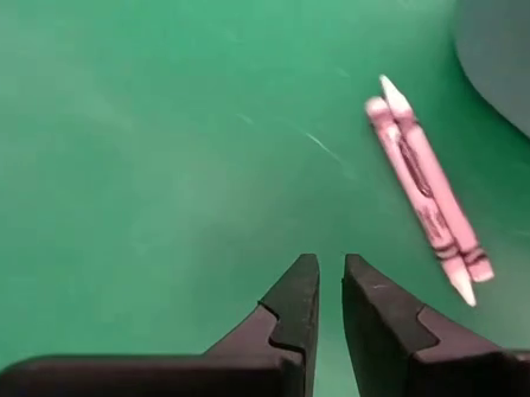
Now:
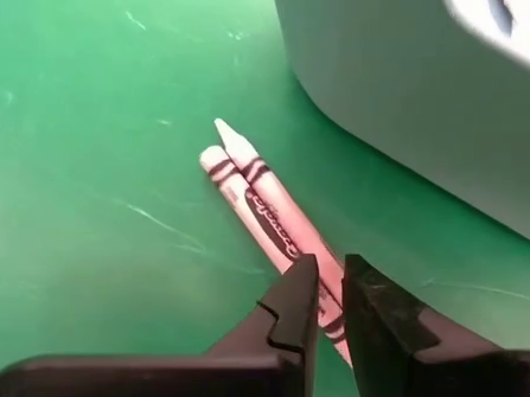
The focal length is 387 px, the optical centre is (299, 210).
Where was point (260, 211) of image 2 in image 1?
[407, 155]
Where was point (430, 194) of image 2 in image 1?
out of view
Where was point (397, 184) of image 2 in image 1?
[521, 153]
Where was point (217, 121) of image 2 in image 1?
[382, 76]
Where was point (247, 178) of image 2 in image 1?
[401, 128]
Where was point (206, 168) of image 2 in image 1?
[369, 113]
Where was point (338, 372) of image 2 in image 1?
[441, 285]
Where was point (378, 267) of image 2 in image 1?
[490, 215]
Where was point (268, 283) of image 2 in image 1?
[401, 211]
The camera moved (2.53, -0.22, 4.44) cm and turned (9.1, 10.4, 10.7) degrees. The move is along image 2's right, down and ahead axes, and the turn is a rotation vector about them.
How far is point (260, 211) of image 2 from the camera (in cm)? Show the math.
In image 1: (407, 155)
Lens distortion: small
Corrected for the turn = (407, 155) rotated by (-9.1, -10.4, -10.7) degrees = (328, 206)
Disparity in x = 328 − 260 = 68 px
Pixels from centre = 328 − 299 = 29 px
Depth = (focal length × move right − pixels from centre × move ahead) / disparity = (387 × 2.53 − 29 × 4.44) / 68 = (979.11 − 128.76) / 68 = 850.35 / 68 = 12.5 cm
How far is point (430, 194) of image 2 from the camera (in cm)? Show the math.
In image 1: out of view, so can't triangulate
Estimated depth ≈ 13.5 cm
